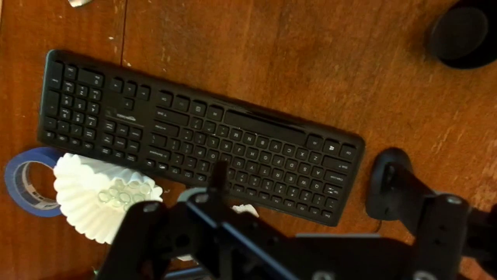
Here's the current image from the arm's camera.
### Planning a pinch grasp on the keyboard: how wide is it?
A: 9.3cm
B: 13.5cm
B

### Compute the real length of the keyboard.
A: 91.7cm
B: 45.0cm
B

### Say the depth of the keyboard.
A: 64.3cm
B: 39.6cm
B

